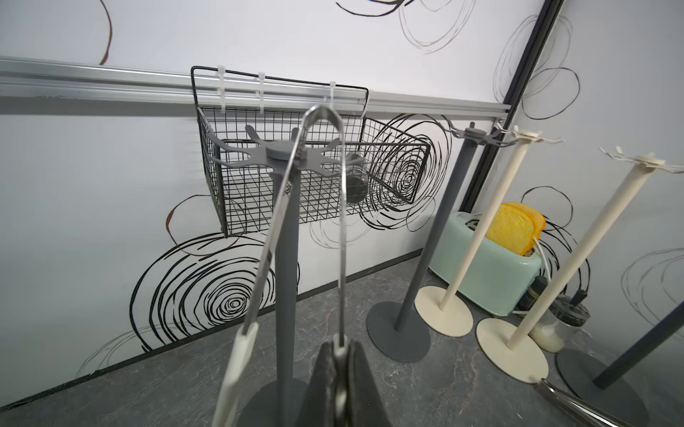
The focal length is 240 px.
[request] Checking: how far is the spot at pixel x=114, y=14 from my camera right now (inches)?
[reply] ~9.9 in
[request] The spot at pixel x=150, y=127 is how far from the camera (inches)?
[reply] ~12.2 in
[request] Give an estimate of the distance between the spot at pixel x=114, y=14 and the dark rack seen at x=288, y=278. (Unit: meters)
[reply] ~0.317 m
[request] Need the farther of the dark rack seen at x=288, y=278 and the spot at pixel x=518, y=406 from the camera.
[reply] the spot at pixel x=518, y=406
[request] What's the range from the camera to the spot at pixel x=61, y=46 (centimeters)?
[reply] ~24.2 cm
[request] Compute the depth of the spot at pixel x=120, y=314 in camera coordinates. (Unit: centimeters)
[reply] ~39.9 cm
